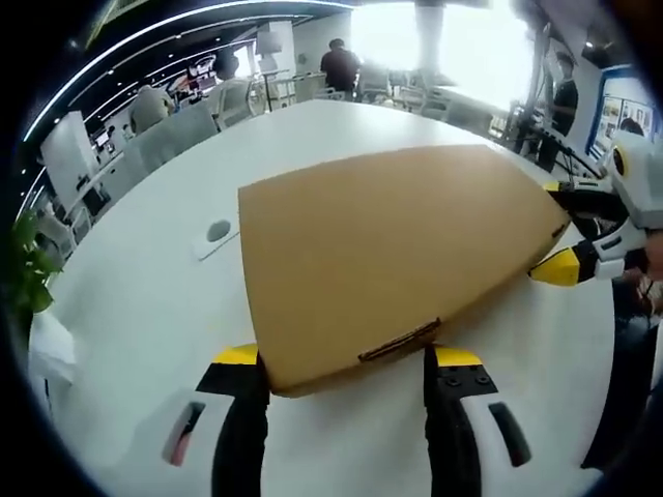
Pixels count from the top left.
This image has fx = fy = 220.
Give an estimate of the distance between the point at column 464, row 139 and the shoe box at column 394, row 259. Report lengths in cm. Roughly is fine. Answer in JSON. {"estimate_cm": 58}
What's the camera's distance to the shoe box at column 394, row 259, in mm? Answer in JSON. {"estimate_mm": 116}
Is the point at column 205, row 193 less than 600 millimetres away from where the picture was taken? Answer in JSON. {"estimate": true}
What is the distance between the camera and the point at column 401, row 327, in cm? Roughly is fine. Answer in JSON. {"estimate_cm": 9}
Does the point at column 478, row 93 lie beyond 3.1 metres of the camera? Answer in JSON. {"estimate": false}
